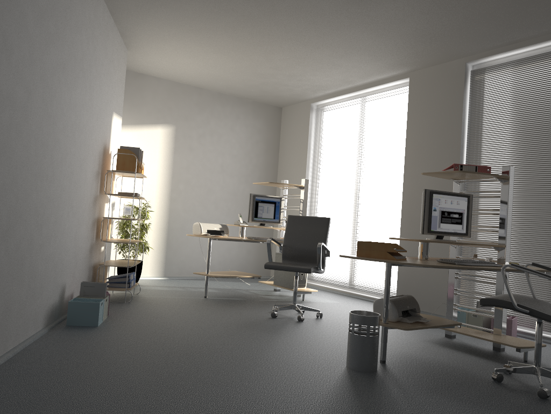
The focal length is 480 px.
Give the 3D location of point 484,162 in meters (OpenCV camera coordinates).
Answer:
(2.30, -0.49, 5.24)

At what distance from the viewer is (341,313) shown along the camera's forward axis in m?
5.29

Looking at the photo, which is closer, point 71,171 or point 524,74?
point 71,171

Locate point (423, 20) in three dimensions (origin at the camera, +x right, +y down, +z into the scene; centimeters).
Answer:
(143, -180, 461)

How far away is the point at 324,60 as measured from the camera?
19.3ft

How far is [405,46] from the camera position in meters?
5.28

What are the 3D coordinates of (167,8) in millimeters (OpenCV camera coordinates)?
(-1080, -1970, 4754)

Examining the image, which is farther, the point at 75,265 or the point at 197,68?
the point at 197,68

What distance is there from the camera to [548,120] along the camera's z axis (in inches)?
186

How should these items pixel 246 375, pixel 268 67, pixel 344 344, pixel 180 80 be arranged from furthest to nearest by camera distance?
pixel 180 80 > pixel 268 67 > pixel 344 344 > pixel 246 375

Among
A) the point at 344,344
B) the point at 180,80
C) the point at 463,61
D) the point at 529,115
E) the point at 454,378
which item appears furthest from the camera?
the point at 180,80

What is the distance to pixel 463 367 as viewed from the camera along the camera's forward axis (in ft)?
11.3

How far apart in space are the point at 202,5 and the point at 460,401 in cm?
401

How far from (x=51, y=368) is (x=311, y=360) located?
165 cm

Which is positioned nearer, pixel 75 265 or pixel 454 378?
pixel 454 378

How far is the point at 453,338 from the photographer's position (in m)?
4.39

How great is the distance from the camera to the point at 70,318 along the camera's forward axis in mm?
3852

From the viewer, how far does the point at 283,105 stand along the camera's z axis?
8277mm

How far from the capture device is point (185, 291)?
6.09m

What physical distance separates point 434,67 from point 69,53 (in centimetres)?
414

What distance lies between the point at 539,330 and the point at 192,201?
536 centimetres

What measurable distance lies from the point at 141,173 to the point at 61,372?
278 cm

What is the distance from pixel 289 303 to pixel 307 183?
1622 mm
